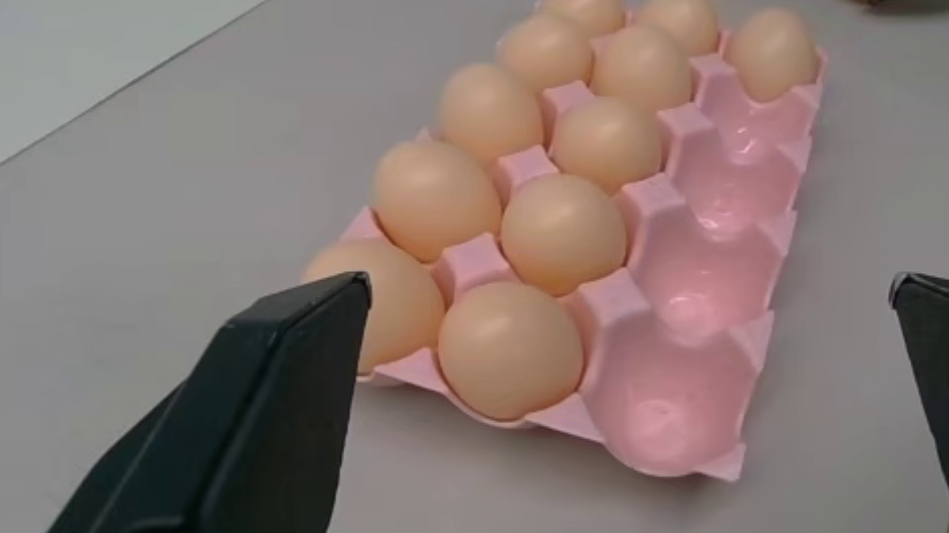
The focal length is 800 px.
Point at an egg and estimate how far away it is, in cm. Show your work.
Position in the image: (509, 348)
Edges: (447, 379), (570, 318)
Size in the image = √((570 − 447)² + (379 − 318)²) = 137 px
True size ≈ 3.8 cm
Depth = focal length × true size / size in the image = 800 × 3.8 / 137 = 22.2 cm
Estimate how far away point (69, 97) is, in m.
0.34
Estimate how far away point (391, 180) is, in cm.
25.0
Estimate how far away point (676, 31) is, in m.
0.33
